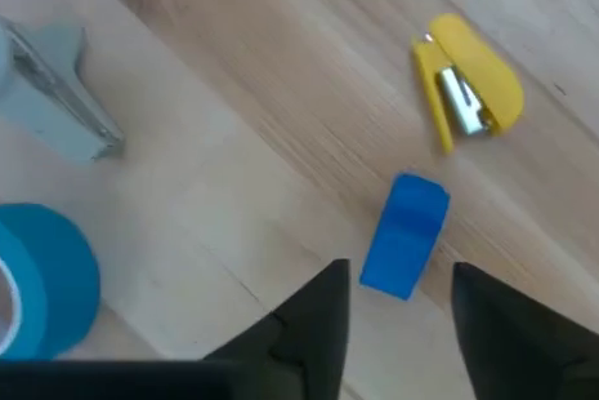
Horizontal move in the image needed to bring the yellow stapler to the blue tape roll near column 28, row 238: left.
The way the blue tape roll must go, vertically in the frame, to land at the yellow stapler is up.
